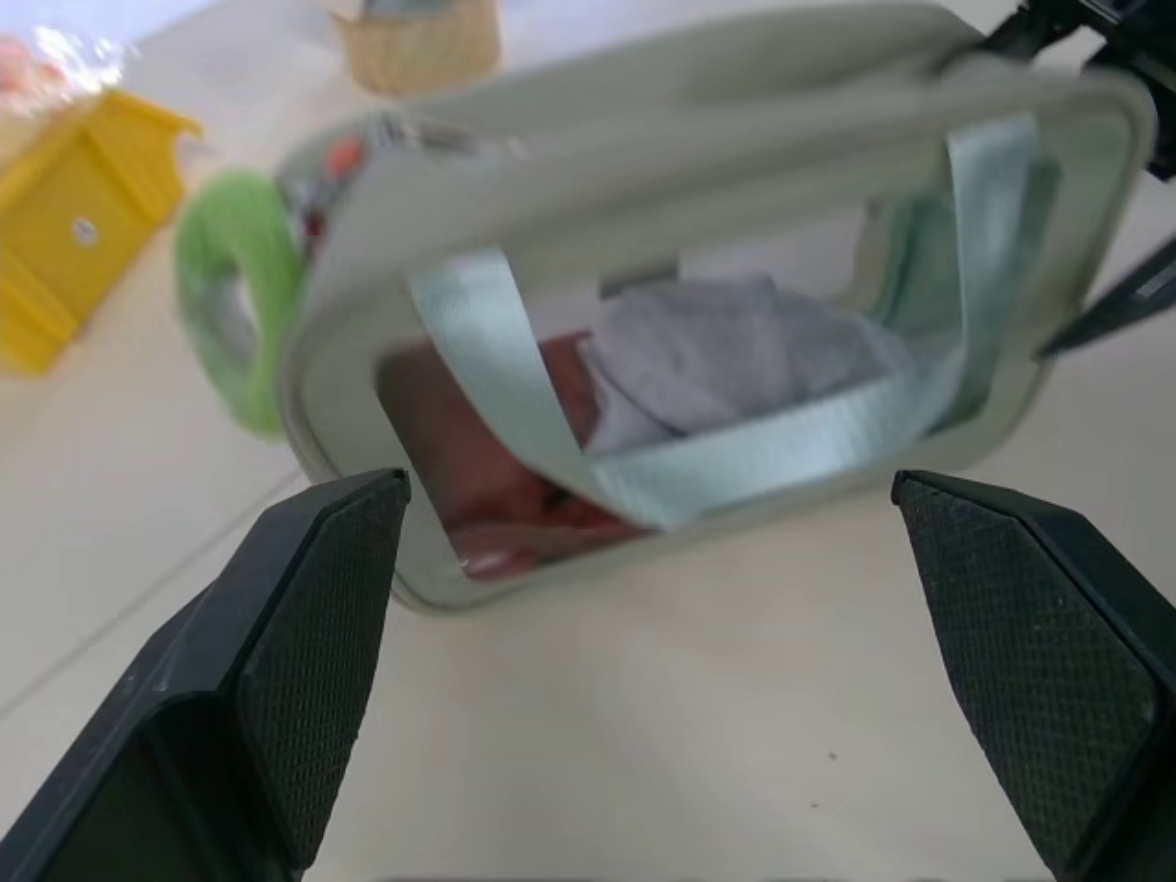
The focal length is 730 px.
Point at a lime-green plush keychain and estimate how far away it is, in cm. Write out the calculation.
Location: (230, 296)
Opposite edges: (239, 169), (239, 423)
Apparent span = 423 - 169 = 254 px
Actual span ≈ 6.8 cm
Depth = focal length × actual span / apparent span = 730 × 6.8 / 254 = 19.5 cm
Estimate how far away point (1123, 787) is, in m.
0.060
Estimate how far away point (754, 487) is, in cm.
21.9
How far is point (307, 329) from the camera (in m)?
0.162
